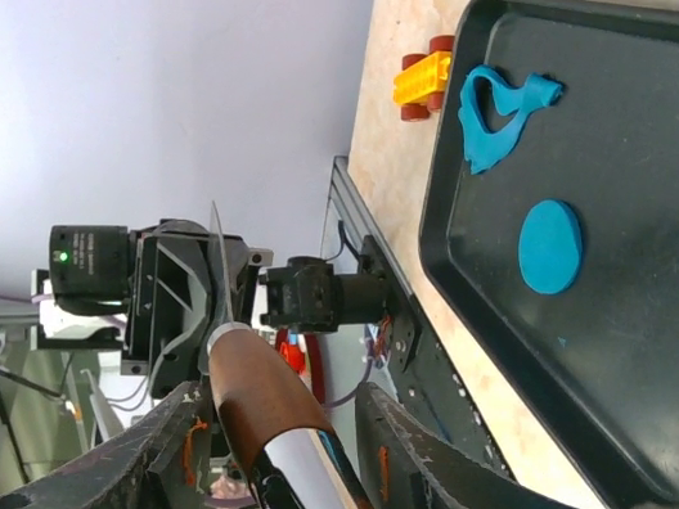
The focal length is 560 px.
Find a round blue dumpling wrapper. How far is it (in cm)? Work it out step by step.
Location: (549, 246)
Edges: (551, 199), (551, 294)
Apparent size = 294 - 199 = 95 px
Real size ≈ 6.5 cm
Depth = focal length · real size / apparent size = 560 · 6.5 / 95 = 38.3 cm
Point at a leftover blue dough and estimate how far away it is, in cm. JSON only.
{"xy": [497, 109], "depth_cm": 43.7}
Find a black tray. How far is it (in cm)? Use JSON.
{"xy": [677, 309], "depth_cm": 28.7}
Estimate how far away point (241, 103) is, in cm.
80.9
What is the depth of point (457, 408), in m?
0.53
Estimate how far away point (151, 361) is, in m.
0.34
